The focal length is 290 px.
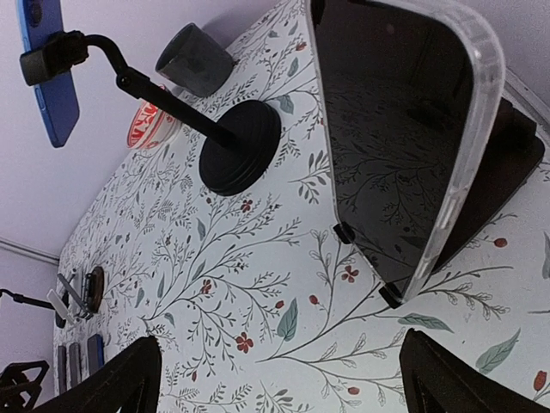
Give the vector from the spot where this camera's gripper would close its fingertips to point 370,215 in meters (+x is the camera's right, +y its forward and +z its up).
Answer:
(0.044, 0.043, 0.047)

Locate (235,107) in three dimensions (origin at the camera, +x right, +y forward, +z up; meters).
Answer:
(-0.047, 0.325, 0.113)

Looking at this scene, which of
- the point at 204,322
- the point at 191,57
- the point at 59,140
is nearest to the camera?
the point at 59,140

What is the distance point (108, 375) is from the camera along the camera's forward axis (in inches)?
2.54

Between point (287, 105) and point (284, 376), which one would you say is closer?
point (284, 376)

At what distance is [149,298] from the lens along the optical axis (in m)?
0.34

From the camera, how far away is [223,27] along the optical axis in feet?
1.43

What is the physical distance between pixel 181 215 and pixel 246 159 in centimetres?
12.8

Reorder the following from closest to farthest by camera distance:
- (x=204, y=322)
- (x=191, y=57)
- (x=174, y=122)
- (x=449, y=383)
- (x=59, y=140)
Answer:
(x=449, y=383)
(x=59, y=140)
(x=204, y=322)
(x=191, y=57)
(x=174, y=122)

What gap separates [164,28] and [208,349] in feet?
1.57

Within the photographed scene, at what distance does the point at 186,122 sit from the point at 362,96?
21.4 centimetres

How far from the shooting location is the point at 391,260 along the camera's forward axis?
137 millimetres

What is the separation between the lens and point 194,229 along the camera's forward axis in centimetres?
32.3

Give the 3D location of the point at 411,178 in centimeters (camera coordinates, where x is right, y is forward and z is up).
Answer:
(4.5, 9.0, 0.9)

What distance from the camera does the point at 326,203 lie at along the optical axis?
223 millimetres

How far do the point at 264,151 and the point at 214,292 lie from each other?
14.3 centimetres

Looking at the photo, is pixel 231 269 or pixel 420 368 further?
pixel 231 269

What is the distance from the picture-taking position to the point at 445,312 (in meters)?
0.14

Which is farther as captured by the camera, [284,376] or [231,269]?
[231,269]

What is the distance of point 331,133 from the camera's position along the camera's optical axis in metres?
0.13

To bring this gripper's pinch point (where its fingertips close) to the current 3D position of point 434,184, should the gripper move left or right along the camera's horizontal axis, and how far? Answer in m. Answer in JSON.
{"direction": "right", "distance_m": 0.046}

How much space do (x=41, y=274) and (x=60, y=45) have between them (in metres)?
0.99

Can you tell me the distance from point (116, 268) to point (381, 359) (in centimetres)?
44.3

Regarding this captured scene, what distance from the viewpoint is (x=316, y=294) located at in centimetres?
20.2

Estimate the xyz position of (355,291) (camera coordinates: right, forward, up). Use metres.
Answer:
(0.053, 0.185, -0.057)

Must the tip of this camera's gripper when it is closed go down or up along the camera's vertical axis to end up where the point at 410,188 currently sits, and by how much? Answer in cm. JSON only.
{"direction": "up", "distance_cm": 5.8}

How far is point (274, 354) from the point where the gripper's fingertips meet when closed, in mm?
128
